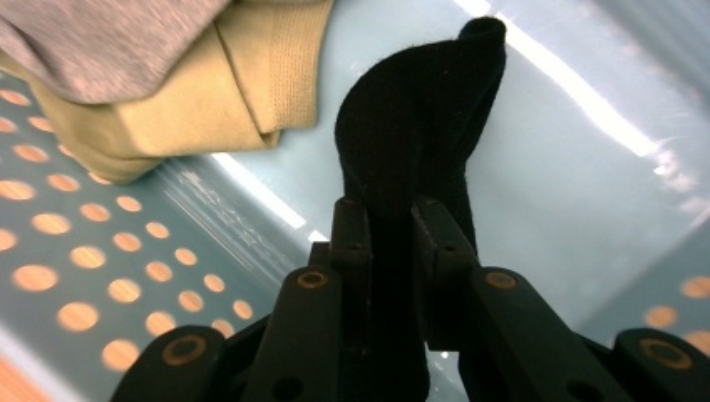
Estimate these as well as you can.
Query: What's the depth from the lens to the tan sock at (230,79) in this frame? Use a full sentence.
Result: As far as I can tell, the tan sock at (230,79) is 13.1cm from the camera.
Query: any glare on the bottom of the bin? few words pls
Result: Yes, bright streaks of glare
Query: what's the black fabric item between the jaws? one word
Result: Sock
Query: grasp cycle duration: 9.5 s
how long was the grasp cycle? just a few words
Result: 9.5 s
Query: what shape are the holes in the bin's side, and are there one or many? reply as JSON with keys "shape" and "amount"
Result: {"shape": "round", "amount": "many"}
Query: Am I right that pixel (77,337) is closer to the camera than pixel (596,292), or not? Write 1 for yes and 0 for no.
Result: 1
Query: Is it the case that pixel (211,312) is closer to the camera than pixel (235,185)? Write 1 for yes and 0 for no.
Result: 1
